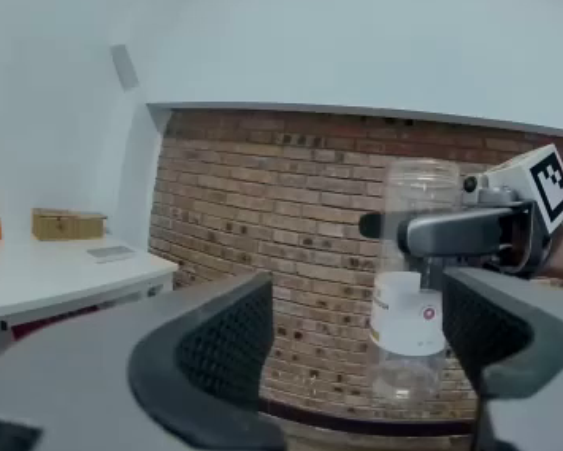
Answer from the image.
depth from camera for the cup located at (411, 312)
Answer in metres.
Somewhere near 0.164 m.
depth from camera for pixel (218, 108)
Answer in metres.
Somewhere near 1.116 m.
depth from camera for pixel (417, 35)
Answer in metres.
Somewhere near 0.593 m.
depth from camera for pixel (229, 331)
Answer in metres.
Somewhere near 0.074 m.
depth from camera for pixel (305, 273)
Answer in metres.
Somewhere near 1.005 m.
depth from camera for pixel (291, 170)
Answer in metres.
Somewhere near 0.993 m.
Give the depth of pixel (497, 24) relative to the camera. Answer in metres.
Estimated at 0.449 m.
